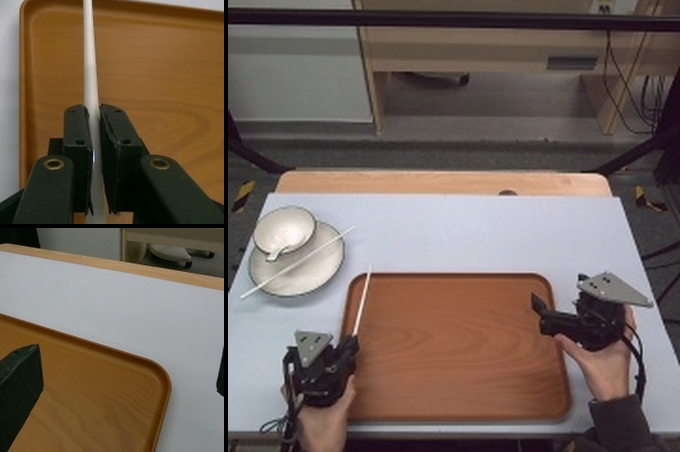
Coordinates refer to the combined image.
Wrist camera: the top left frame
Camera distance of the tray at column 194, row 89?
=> The z-distance from the camera to the tray at column 194, row 89 is 0.196m.
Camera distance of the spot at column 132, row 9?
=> The z-distance from the camera to the spot at column 132, row 9 is 0.230m.
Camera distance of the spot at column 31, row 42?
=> The z-distance from the camera to the spot at column 31, row 42 is 0.169m.
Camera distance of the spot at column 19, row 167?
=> The z-distance from the camera to the spot at column 19, row 167 is 0.092m.
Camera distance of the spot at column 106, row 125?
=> The z-distance from the camera to the spot at column 106, row 125 is 0.090m.
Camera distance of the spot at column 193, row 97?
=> The z-distance from the camera to the spot at column 193, row 97 is 0.189m.
